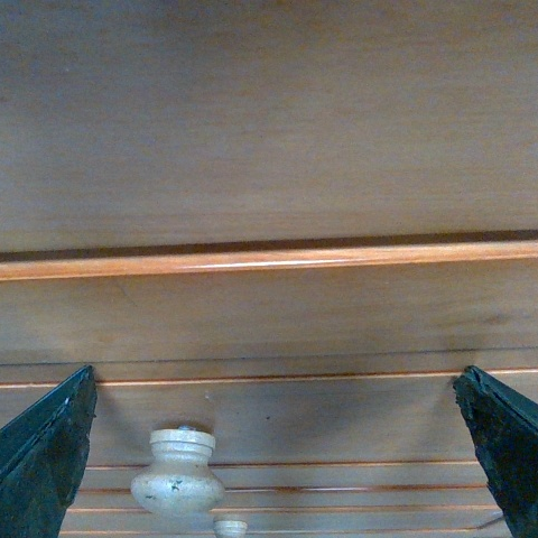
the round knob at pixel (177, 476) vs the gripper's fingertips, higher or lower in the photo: Lower
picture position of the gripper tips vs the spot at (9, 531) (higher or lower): Higher
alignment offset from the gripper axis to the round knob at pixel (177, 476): Left by 22 mm; down by 30 mm
